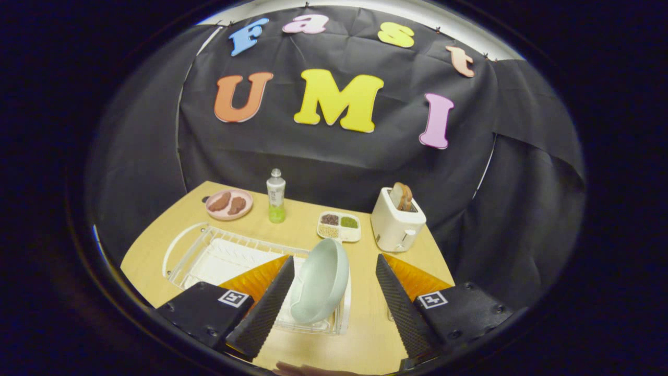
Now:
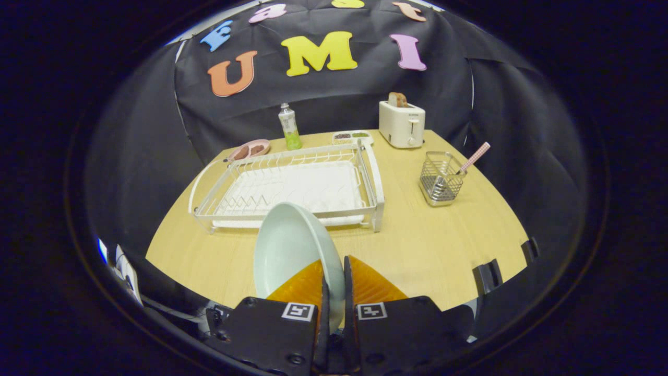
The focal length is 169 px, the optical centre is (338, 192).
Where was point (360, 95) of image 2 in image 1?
[363, 169]
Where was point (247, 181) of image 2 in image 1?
[218, 252]
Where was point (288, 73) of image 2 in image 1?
[295, 117]
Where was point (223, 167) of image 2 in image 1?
[200, 215]
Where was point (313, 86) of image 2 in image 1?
[317, 144]
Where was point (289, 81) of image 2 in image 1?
[294, 128]
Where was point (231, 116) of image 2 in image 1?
[224, 148]
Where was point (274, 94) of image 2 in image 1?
[273, 140]
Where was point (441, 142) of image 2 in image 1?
[429, 237]
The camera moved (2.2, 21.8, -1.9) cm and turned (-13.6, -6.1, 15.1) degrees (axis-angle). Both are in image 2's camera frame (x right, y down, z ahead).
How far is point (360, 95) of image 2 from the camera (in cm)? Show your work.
Same point in image 1: (363, 169)
Lens distortion: too large to triangulate
Depth ≈ 67.9 cm
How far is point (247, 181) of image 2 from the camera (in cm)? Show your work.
Same point in image 1: (218, 252)
Lens distortion: too large to triangulate
Depth ≈ 45.7 cm
